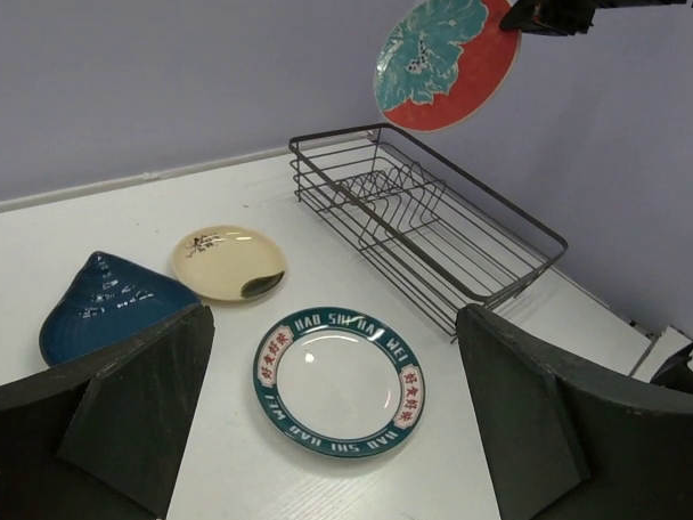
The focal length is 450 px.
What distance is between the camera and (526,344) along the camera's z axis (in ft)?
0.333

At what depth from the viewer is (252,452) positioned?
0.440 meters

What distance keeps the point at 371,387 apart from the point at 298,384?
87mm

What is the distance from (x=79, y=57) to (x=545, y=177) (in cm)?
77.0

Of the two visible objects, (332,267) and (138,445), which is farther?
(332,267)

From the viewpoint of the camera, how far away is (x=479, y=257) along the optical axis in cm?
78.0

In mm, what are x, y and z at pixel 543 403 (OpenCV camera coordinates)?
(38, 27, 84)

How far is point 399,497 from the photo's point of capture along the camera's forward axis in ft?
1.438

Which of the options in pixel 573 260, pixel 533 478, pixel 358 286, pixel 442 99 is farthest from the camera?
pixel 573 260

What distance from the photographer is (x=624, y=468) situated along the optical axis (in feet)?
0.195

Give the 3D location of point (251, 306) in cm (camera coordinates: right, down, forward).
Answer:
(-12.4, 6.0, 58.1)

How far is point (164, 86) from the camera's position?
0.688 m

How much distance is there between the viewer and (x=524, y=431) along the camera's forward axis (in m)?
0.093

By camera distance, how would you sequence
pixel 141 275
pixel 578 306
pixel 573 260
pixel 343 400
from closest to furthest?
pixel 343 400 < pixel 141 275 < pixel 578 306 < pixel 573 260

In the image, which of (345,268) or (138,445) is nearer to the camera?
(138,445)

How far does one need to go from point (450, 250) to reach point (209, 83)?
19.43 inches

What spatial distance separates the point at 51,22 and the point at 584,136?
0.800 meters

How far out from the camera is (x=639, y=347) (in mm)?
700

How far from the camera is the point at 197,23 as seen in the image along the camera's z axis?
2.167 feet

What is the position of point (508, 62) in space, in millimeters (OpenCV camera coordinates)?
(194, -237, 529)

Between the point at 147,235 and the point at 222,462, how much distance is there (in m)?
0.351

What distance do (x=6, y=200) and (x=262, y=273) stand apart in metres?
0.383

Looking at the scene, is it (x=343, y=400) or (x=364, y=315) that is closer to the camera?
(x=343, y=400)
